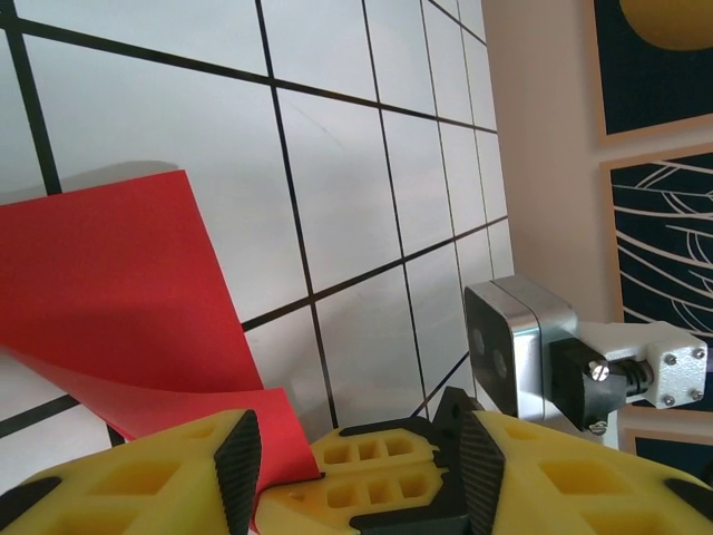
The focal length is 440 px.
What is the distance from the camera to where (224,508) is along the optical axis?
0.074 metres

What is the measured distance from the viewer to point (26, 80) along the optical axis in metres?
0.115

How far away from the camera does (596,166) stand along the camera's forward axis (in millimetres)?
538

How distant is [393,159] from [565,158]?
361 millimetres

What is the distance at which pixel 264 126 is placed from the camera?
0.190m

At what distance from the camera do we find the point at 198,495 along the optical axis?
0.063 metres

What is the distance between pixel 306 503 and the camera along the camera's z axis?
0.145m

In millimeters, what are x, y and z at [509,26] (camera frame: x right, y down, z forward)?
(197, -309, 553)

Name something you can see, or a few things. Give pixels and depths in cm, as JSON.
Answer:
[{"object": "paper", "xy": [124, 302], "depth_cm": 13.0}]

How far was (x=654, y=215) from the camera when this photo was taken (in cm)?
52.0

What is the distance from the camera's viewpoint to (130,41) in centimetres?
14.1

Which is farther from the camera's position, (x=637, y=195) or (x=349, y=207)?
(x=637, y=195)

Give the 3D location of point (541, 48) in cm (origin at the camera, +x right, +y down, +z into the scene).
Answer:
(23.3, -27.5, 54.2)

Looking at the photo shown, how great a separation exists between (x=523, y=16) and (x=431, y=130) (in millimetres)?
323

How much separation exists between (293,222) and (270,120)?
45mm

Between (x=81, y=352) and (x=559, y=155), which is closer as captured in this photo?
(x=81, y=352)

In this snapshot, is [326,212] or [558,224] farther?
[558,224]

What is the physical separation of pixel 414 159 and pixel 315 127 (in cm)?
11.6
